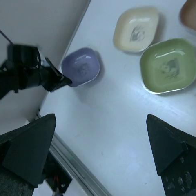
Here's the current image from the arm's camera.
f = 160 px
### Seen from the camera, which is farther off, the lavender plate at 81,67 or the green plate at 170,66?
The lavender plate is the more distant one.

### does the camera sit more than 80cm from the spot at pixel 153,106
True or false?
false

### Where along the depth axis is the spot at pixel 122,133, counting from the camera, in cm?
The depth is 50.7cm.

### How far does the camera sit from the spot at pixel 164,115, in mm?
Approximately 436mm.

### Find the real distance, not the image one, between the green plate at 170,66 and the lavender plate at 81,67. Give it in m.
Somewhere around 0.344m.

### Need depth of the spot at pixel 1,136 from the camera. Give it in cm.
The spot at pixel 1,136 sits about 9.4cm away.

